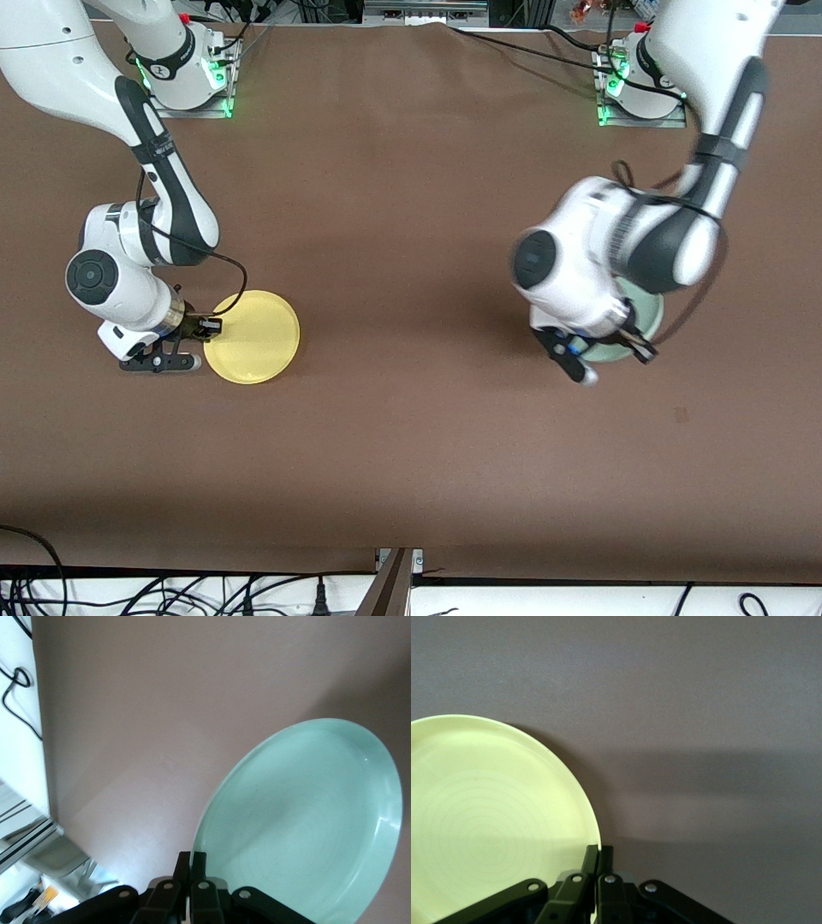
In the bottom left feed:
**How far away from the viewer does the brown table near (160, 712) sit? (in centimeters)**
About 33.1 cm

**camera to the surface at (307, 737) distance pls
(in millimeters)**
About 160 mm

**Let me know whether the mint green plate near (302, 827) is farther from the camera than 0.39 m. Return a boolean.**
False

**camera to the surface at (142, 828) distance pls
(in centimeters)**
About 53.8 cm

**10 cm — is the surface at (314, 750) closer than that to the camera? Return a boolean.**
False

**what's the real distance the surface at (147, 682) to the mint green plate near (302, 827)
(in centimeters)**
About 24.6 cm

